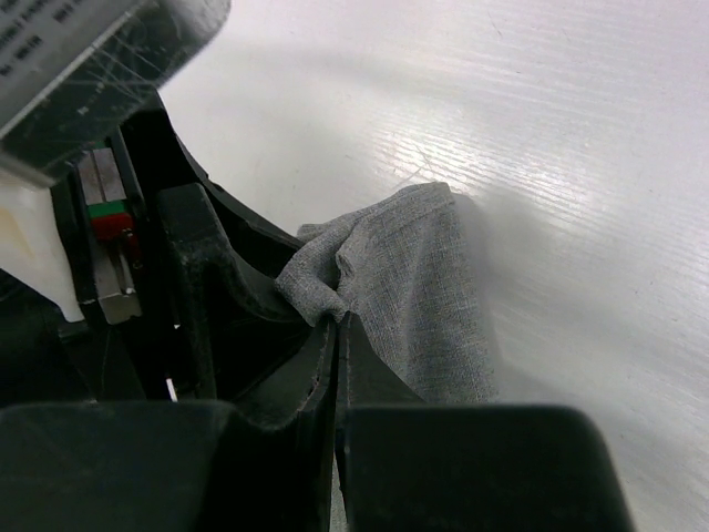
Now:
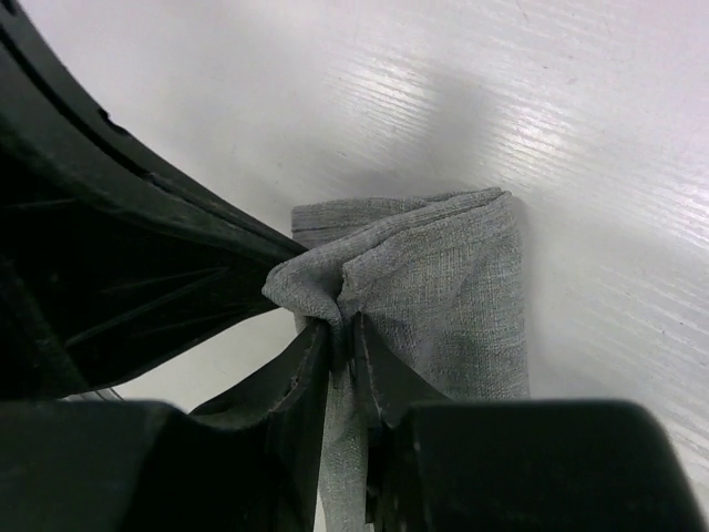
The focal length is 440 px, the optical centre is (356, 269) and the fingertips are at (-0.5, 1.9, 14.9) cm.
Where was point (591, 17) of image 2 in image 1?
[552, 29]
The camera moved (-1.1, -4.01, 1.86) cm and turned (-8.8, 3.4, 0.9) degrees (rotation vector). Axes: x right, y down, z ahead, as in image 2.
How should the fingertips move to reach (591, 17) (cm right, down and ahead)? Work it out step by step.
In image 1: (552, 29)
Lens distortion: small
Corrected for the turn = (552, 29) rotated by (8.8, -3.4, -0.9) degrees = (535, -63)
Disparity in y = -63 - 17 = -80 px
Pixels from centre = -63 - 269 = -332 px
Depth = (focal length * move down - pixels from centre * move ahead) / disparity = (440 * (-4.01) - (-332) * 1.86) / (-80) = (-1764.4 - (-617.52)) / (-80) = -1146.88 / (-80) = 14.3 cm
Right of the camera: about 7.8 cm
Down from the camera: about -8.4 cm
From the fingertips = (right, down, depth) - fingertips = (7.8, -8.4, 14.3) - (-0.5, 1.9, 14.9) = (8.3, -10.3, -0.6) cm
Between the fingers? no
